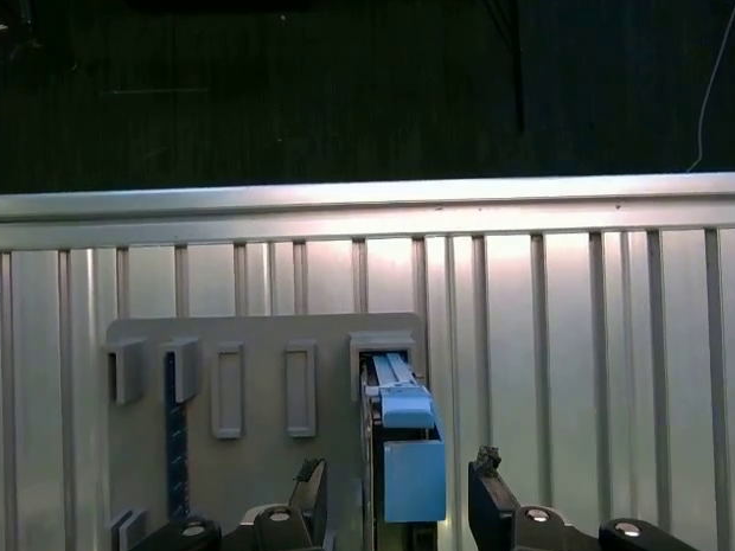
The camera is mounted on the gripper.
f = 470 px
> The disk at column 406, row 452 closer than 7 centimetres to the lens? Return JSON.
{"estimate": false}
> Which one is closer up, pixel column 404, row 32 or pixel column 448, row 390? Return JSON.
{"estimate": "pixel column 448, row 390"}
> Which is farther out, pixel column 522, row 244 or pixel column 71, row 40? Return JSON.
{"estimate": "pixel column 71, row 40"}
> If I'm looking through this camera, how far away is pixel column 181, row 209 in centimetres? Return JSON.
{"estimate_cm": 31.1}
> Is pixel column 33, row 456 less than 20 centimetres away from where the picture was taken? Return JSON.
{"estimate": false}
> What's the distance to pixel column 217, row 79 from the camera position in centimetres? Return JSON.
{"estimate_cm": 111.3}
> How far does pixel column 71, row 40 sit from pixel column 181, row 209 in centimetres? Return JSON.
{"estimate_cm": 111.2}
